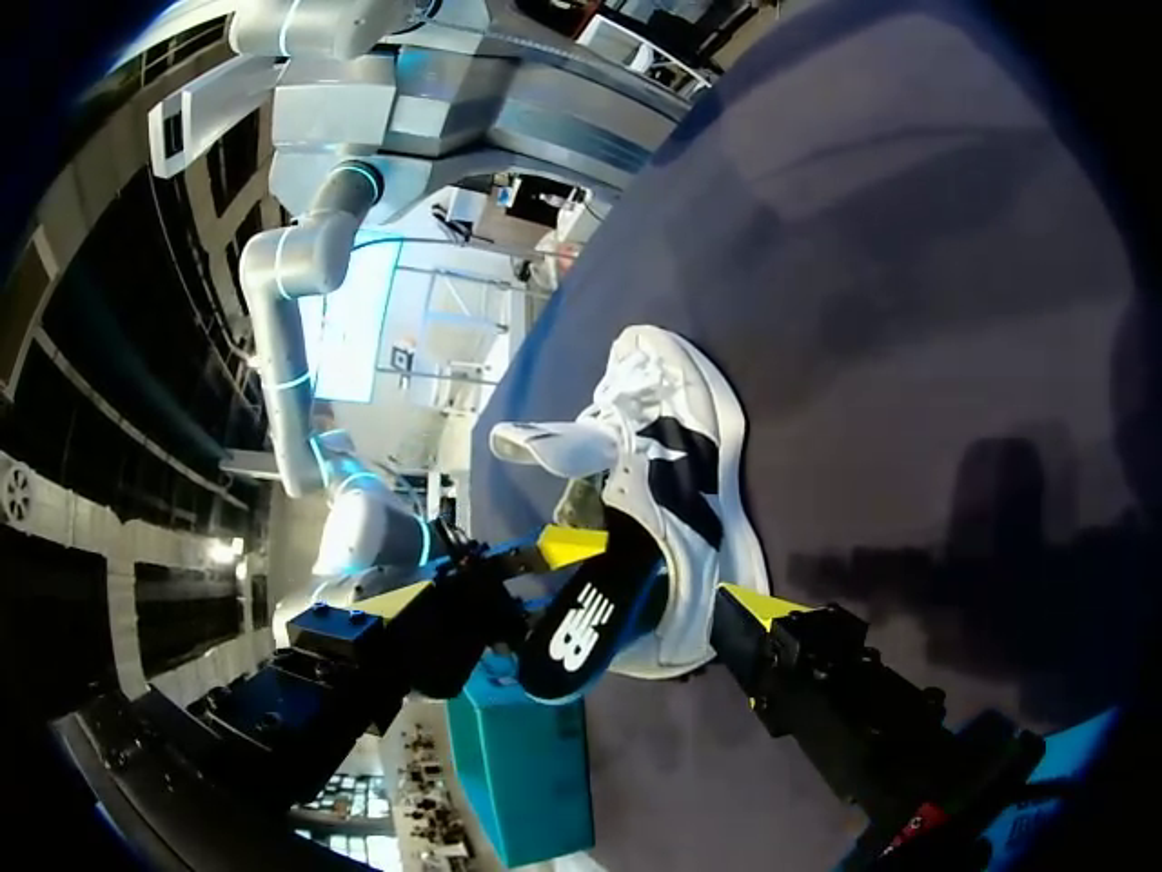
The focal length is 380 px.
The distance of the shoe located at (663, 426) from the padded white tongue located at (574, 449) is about 2.9 in.
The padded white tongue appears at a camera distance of 8.9 in.
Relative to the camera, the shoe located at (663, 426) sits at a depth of 10.4 in.
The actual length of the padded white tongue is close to 3.2 in.
